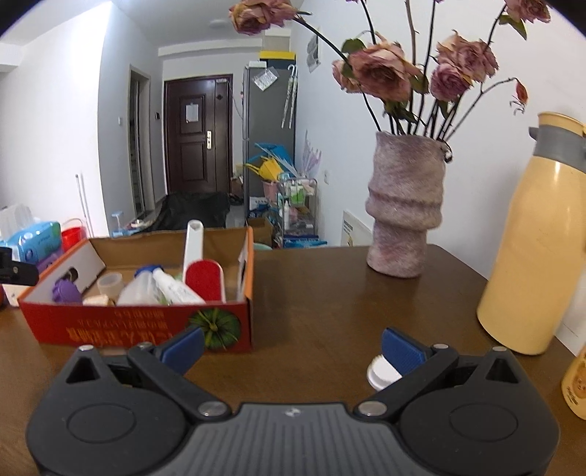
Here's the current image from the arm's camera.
(1) Is the table @ (329, 293) more in the foreground than the white cap @ (381, 373)? Write 1 for yes and 0 for no.
Solution: 0
(2) Which of the surface at (323, 95) and the surface at (180, 357) is at the front, depth-wise?
Solution: The surface at (180, 357).
(3) Looking at this photo, what's the depth of the surface at (263, 237)? Give it in centimetres. Round it.
Solution: 219 centimeters.
(4) Are the camera and the surface at (395, 107) more than 16 centimeters apart? Write 1 for yes and 0 for no.
Solution: 1
